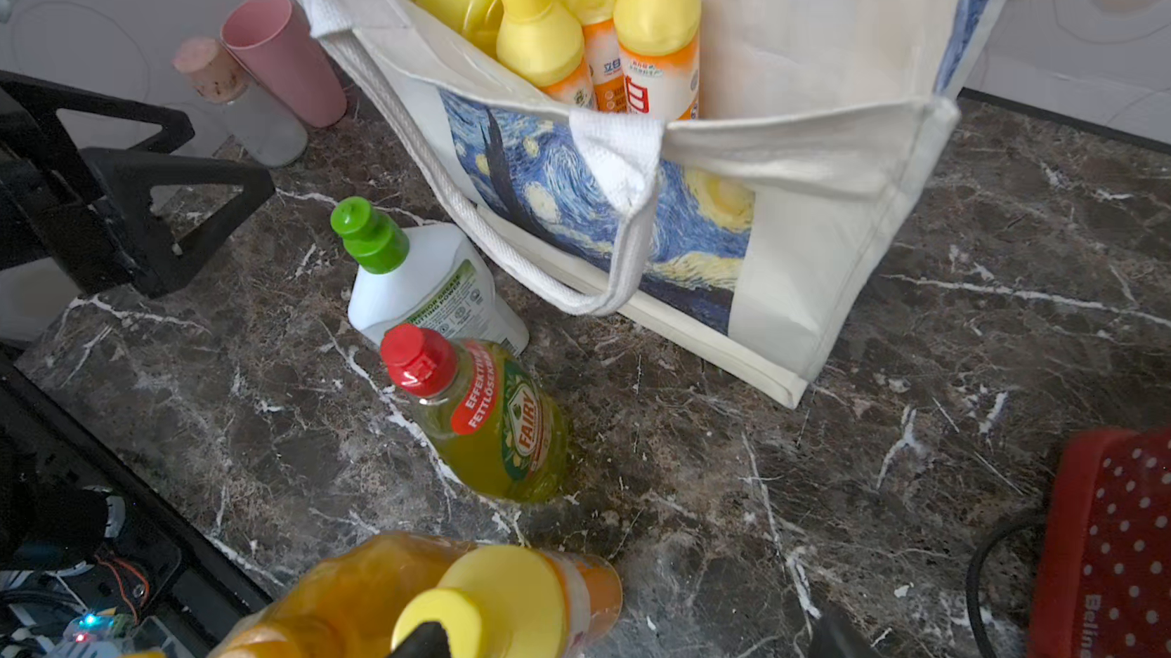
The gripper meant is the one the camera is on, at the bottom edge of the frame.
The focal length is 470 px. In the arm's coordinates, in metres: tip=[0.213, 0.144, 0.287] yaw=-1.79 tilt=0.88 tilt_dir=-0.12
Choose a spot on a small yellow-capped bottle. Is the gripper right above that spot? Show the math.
Small yellow-capped bottle: at (512, 628)
Where the gripper would land: (673, 608)
Error right in the picture ≈ -0.049 m
Error up in the picture ≈ -0.002 m
Picture right, in the arm's axes = (cos(yaw), sin(yaw)) = (cos(-1.79), sin(-1.79)) = (-0.217, -0.976)
Picture up, in the arm's axes = (-sin(yaw), cos(yaw)) = (0.976, -0.217)
Move = error right · picture right + error up · picture up = -0.049 · (-0.217, -0.976) + (-0.002) · (0.976, -0.217) = (0.009, 0.048) m
Target = tip + move = (0.213, 0.144) + (0.009, 0.048) = (0.222, 0.192) m
Distance to move = √(0.009² + 0.048²) = 0.049 m
Lined up (within 0.02 m)? 0.049 ≥ 0.02, so no
